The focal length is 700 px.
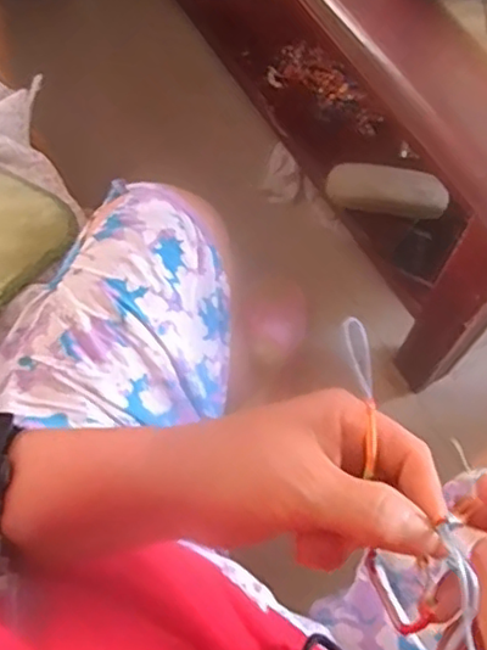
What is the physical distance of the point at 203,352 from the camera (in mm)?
547

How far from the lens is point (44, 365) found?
1.621ft

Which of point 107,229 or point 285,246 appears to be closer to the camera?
point 107,229

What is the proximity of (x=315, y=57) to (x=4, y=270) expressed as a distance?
0.628 metres

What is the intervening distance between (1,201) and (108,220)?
12.6 cm

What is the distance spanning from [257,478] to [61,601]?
99 millimetres

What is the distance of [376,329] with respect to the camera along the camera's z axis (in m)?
0.984

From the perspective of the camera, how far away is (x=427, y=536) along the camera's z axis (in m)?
0.288

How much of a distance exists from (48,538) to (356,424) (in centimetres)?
14.0

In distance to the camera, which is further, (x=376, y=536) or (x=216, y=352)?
(x=216, y=352)

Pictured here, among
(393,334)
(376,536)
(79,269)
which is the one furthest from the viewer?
(393,334)

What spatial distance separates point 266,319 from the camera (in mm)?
982

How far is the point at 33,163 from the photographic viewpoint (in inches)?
25.57

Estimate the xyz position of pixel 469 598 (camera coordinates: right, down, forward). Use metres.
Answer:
(0.086, 0.103, 0.273)

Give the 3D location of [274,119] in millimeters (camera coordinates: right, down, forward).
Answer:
(44, -293, 975)

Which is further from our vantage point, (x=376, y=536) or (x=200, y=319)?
(x=200, y=319)

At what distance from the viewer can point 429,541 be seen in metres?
0.289

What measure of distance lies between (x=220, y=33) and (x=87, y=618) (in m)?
0.915

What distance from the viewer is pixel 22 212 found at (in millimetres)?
601

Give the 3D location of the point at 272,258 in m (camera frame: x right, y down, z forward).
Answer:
(0.041, -0.095, 0.994)

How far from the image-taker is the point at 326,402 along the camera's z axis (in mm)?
312

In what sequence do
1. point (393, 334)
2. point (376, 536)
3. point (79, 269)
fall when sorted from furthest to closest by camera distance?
point (393, 334) → point (79, 269) → point (376, 536)

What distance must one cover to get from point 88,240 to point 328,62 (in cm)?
60.5
